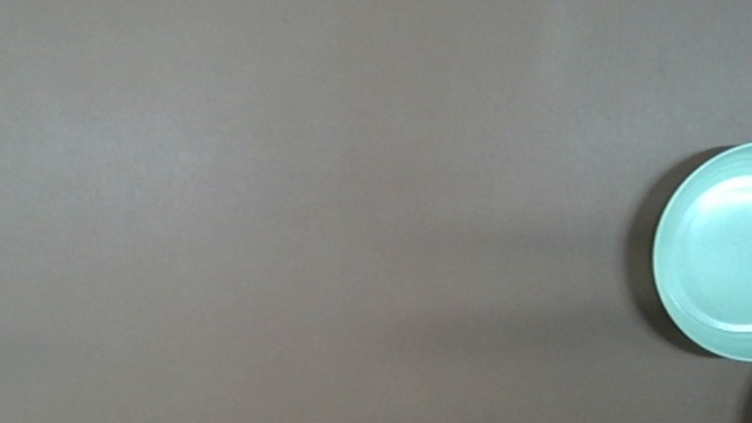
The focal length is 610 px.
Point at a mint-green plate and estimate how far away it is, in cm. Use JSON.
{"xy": [733, 238], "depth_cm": 55.4}
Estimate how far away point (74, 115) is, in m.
0.56
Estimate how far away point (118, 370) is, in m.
0.59
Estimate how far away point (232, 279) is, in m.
0.58
